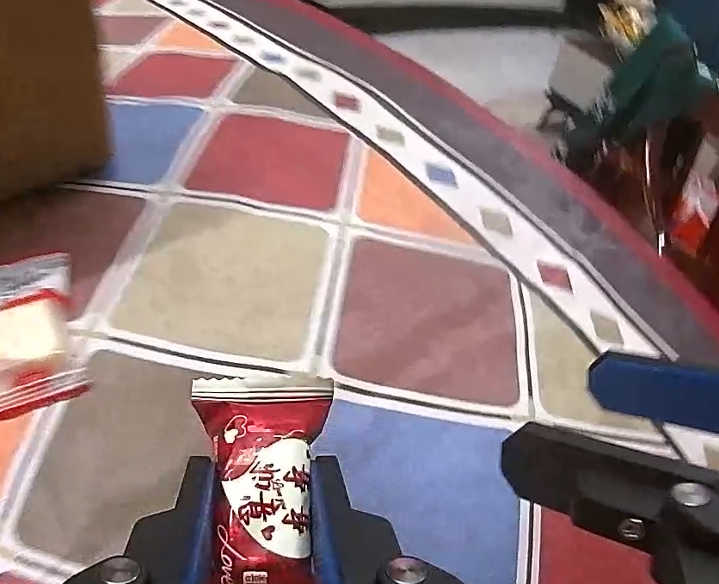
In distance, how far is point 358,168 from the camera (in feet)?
0.80

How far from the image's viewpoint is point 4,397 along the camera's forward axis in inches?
5.16

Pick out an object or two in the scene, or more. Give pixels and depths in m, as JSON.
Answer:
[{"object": "red snack packet", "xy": [264, 519], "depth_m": 0.105}, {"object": "red-and-white packet", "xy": [19, 338], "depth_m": 0.140}]

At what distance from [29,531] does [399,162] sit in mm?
219

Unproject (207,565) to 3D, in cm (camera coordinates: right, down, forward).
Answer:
(-2.7, 5.1, 8.6)

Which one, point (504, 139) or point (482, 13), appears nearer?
point (504, 139)

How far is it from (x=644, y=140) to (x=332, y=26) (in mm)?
282

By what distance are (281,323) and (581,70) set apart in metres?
1.85

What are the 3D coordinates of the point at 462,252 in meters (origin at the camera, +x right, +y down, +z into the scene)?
(0.043, -0.017, 0.218)

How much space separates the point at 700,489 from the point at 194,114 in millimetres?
261

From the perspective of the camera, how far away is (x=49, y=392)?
0.14 m

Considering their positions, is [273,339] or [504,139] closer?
[273,339]

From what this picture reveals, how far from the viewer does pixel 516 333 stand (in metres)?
0.20

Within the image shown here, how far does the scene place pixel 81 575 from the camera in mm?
66

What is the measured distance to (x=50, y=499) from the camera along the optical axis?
0.12 m

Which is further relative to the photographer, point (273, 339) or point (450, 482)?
point (273, 339)

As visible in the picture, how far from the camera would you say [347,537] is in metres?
0.09

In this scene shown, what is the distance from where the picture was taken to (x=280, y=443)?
0.385 feet
